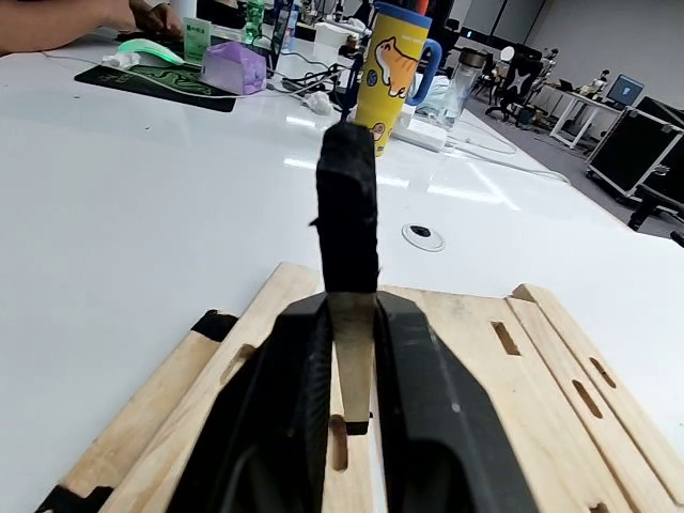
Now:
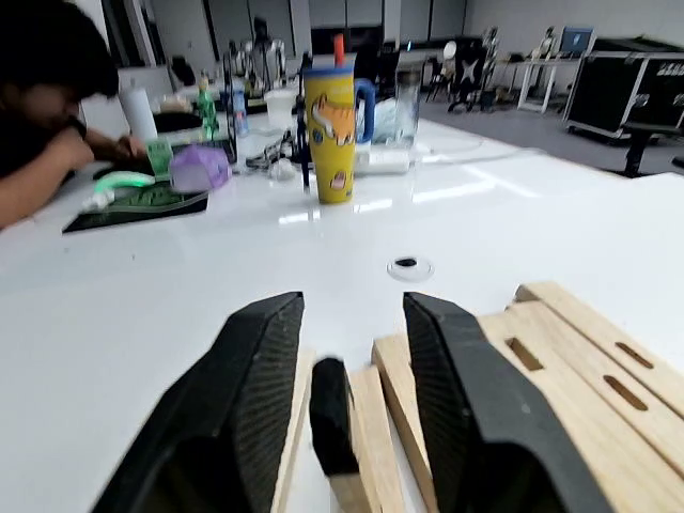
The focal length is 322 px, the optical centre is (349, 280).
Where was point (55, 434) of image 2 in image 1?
[40, 267]
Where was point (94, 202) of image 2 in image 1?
[116, 59]
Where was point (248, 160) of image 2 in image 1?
[285, 80]
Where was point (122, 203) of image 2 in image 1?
[144, 72]
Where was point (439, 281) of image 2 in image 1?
[448, 257]
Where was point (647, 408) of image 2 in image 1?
[601, 417]
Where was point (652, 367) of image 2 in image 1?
[615, 387]
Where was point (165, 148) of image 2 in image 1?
[204, 33]
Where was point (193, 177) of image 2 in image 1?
[227, 74]
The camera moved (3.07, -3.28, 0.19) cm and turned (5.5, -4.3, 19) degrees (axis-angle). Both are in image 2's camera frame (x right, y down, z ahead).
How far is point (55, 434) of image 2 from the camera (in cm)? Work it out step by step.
In image 1: (40, 267)
Lens distortion: small
Without the rotation = (40, 267) rotated by (-5.5, 4.3, -19) degrees = (96, 390)
Shift in y = 390 - 434 = -44 px
Pixels from centre = 390 - 280 = 110 px
Depth = (focal length * move down - pixels from centre * move ahead) / shift = (322 * (-3.28) - 110 * 0.19) / (-44) = (-1056.16 - 20.9) / (-44) = -1077.06 / (-44) = 24.5 cm
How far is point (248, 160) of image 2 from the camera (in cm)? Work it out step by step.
In image 1: (285, 80)
Lens distortion: small
Without the rotation = (285, 80) rotated by (-5.5, 4.3, -19) degrees = (259, 148)
Shift in y = 148 - 160 = -12 px
Pixels from centre = 148 - 280 = -132 px
Depth = (focal length * move down - pixels from centre * move ahead) / shift = (322 * (-3.28) - (-132) * 0.19) / (-12) = (-1056.16 - (-25.08)) / (-12) = -1031.08 / (-12) = 85.9 cm
